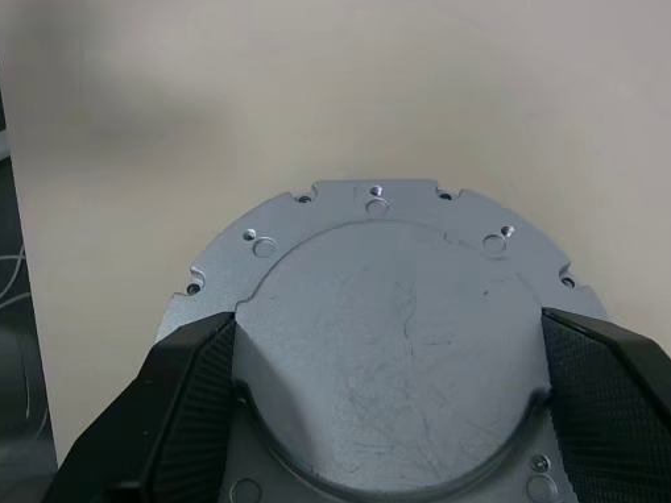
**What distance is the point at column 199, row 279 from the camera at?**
Roughly 10.5 cm

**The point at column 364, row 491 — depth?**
Roughly 7.9 cm

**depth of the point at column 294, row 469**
Roughly 8.3 cm

